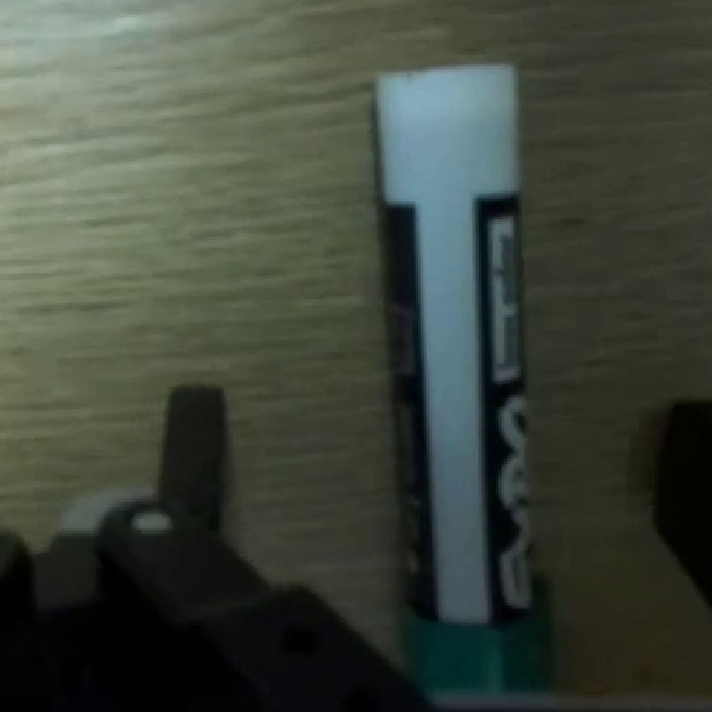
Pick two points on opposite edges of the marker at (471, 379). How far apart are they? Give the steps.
Physical span ≈ 1.9 cm
Edge pixels: (396, 384), (526, 376)
Span in the image = sqrt((526 - 396)^2 + (384 - 376)^2) = 130 px
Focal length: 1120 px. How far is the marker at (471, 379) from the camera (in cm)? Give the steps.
Depth = focal length * physical span / span in the image = 1120 * 1.9 / 130 = 16.4 cm
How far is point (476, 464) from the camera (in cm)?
16.6
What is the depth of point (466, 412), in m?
0.166
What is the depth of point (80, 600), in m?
0.116
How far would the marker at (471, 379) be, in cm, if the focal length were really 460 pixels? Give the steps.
Depth = focal length * physical span / span in the image = 460 * 1.9 / 130 = 6.7 cm
